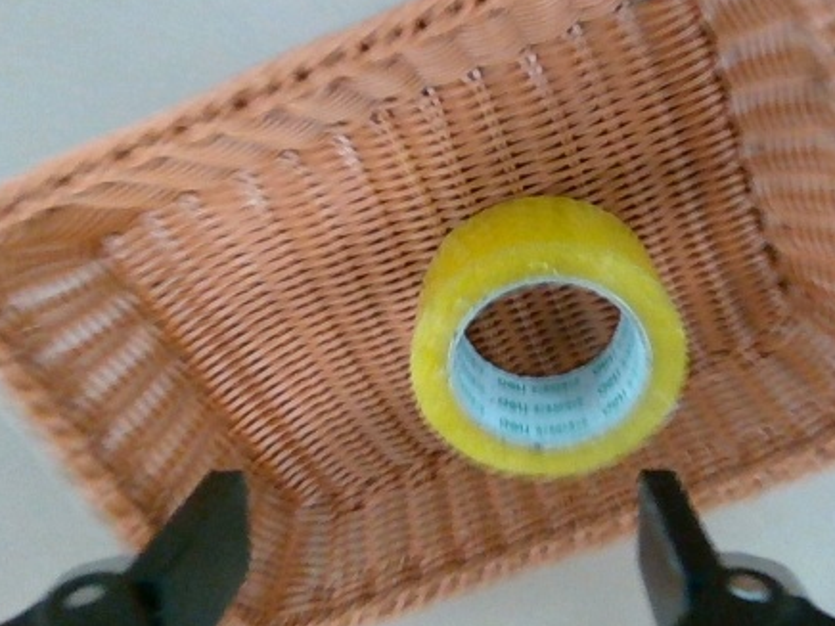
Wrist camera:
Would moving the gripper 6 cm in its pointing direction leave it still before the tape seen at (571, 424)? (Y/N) Y
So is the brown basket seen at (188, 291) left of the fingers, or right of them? left
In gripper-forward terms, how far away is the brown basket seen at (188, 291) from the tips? 177 mm
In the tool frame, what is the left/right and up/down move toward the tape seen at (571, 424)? right by 45 mm, then down by 43 mm
